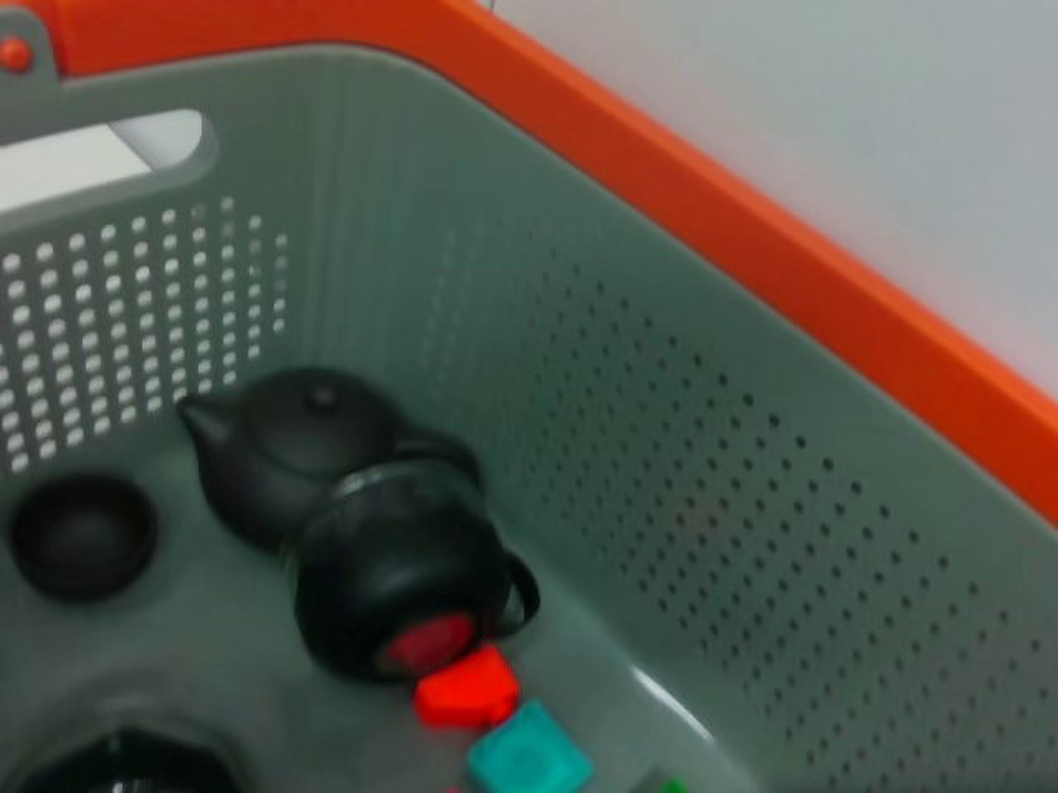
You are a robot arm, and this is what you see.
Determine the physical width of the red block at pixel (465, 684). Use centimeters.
4
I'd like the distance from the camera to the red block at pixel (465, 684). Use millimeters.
360
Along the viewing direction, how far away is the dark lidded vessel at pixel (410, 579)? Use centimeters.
32
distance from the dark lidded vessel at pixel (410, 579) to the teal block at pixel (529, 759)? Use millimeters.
88
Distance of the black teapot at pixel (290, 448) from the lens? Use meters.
0.36
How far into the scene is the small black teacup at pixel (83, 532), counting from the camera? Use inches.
14
